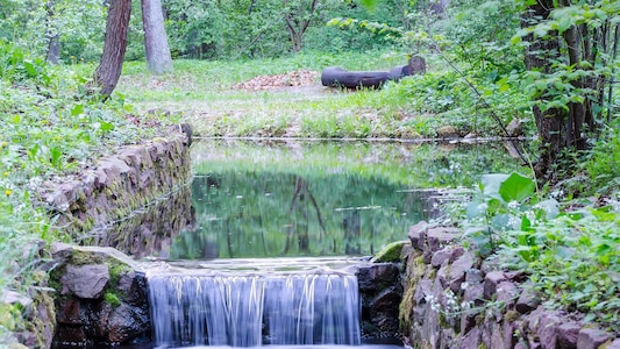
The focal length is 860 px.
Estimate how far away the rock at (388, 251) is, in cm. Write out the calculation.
Edge pixels: (371, 261), (409, 241)
Physical span ≈ 39.9 cm
Apparent span = √((409 − 371)² + (261 − 241)²) = 43 px
Distance from the camera = focal length × physical span ÷ apparent span = 860 × 39.9 ÷ 43 = 798.0 cm
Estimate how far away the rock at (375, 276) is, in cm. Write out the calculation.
Edge pixels: (357, 280), (400, 272)
Physical span ≈ 39.8 cm
Apparent span = √((400 − 357)² + (280 − 272)²) = 44 px
Distance from the camera = focal length × physical span ÷ apparent span = 860 × 39.8 ÷ 44 = 777.9 cm
